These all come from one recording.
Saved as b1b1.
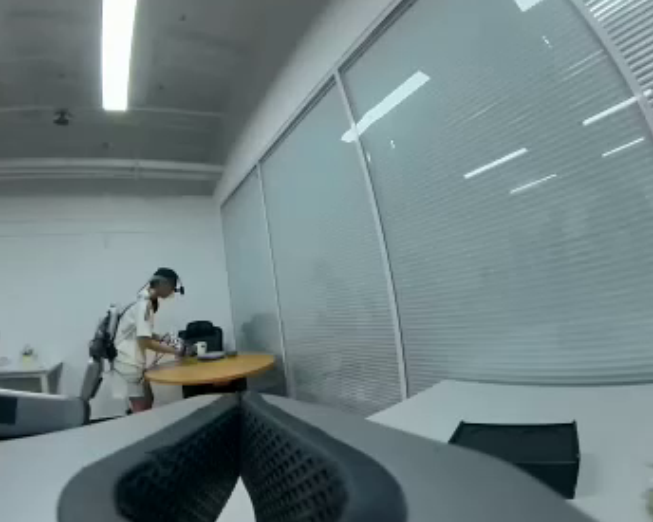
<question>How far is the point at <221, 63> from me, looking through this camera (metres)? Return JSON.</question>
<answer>{"estimate_m": 2.59}</answer>
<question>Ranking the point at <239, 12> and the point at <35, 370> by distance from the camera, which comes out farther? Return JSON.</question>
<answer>{"estimate": "point at <239, 12>"}</answer>
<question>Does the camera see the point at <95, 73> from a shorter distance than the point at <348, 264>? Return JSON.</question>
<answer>{"estimate": false}</answer>
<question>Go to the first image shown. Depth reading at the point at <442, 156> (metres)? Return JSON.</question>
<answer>{"estimate_m": 1.22}</answer>
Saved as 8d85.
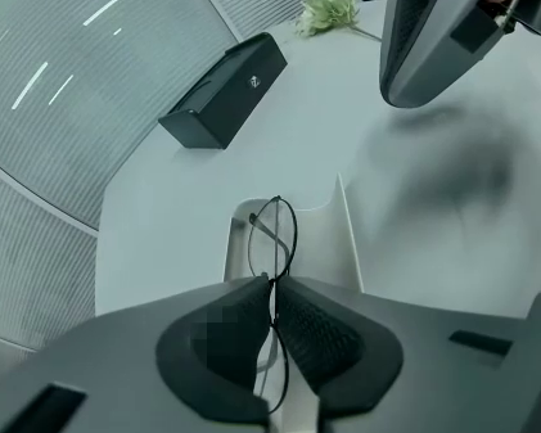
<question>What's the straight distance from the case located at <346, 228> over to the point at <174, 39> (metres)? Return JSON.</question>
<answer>{"estimate_m": 0.96}</answer>
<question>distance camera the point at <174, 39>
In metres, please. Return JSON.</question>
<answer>{"estimate_m": 0.56}</answer>
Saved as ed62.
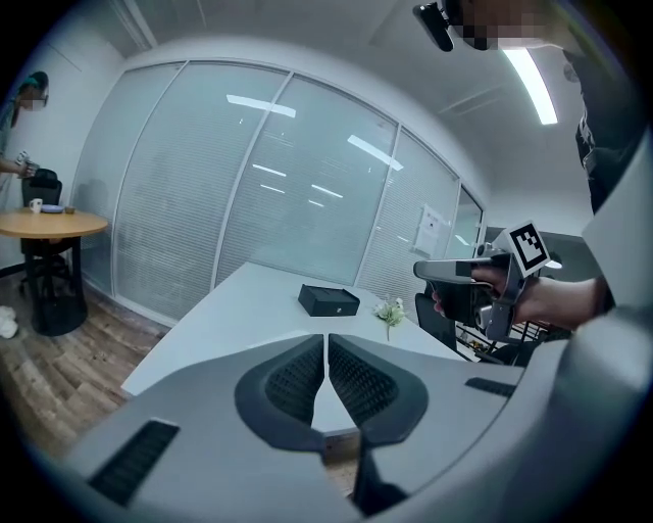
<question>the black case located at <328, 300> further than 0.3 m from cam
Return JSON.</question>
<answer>{"estimate": true}</answer>
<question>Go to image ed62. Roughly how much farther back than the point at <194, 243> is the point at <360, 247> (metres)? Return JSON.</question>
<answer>{"estimate_m": 0.40}</answer>
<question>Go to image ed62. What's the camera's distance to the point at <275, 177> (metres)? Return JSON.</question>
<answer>{"estimate_m": 1.03}</answer>
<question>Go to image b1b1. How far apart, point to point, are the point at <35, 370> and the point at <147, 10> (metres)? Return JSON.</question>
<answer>{"estimate_m": 3.51}</answer>
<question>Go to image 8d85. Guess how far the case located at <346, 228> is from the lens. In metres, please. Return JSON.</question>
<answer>{"estimate_m": 0.15}</answer>
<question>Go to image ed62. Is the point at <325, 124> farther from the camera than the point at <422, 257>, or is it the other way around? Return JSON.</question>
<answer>{"estimate": "point at <422, 257>"}</answer>
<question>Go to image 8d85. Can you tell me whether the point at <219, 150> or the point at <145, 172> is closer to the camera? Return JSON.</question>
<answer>{"estimate": "point at <219, 150>"}</answer>
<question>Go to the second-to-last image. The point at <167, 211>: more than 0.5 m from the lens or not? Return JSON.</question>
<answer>{"estimate": false}</answer>
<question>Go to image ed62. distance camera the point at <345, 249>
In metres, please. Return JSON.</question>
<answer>{"estimate_m": 1.30}</answer>
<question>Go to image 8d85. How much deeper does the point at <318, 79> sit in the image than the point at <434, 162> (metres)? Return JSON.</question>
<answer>{"estimate_m": 0.13}</answer>
